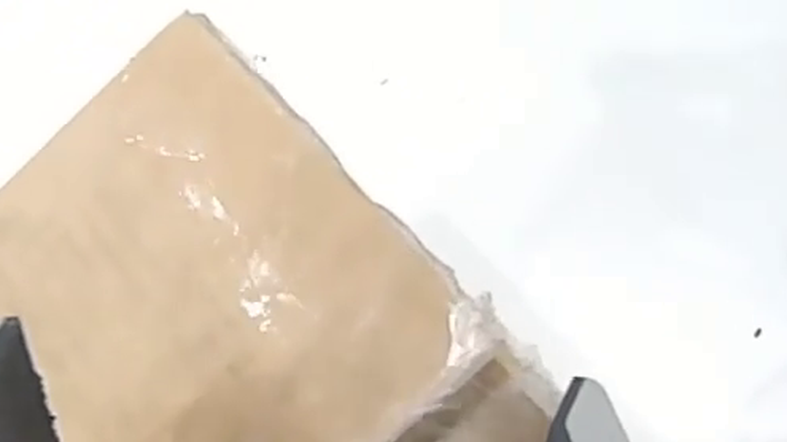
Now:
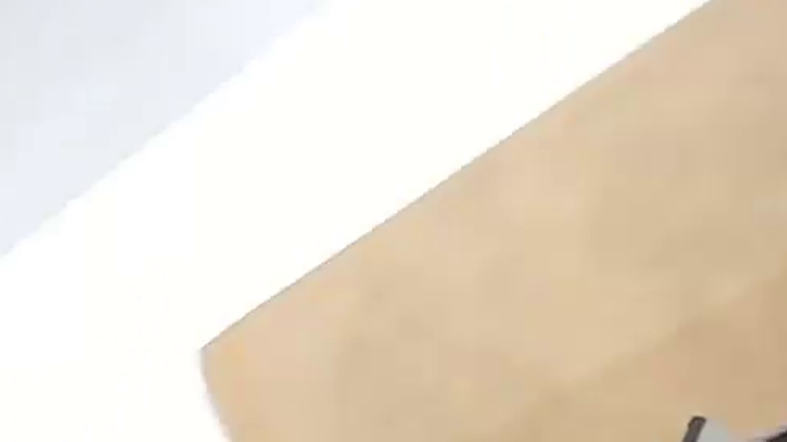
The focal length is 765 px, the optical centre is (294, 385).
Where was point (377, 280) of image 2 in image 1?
out of view
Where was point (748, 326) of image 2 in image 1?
out of view
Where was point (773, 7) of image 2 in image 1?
out of view
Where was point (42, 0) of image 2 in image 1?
out of view
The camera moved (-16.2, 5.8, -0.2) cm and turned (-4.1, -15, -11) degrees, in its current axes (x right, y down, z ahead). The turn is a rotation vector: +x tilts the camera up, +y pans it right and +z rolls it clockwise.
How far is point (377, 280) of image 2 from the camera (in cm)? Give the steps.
Same point in image 1: out of view, so can't triangulate
Depth by eye ~ 25.3 cm
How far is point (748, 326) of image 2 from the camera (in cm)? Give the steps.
Same point in image 1: out of view, so can't triangulate
Depth by eye ~ 19.6 cm
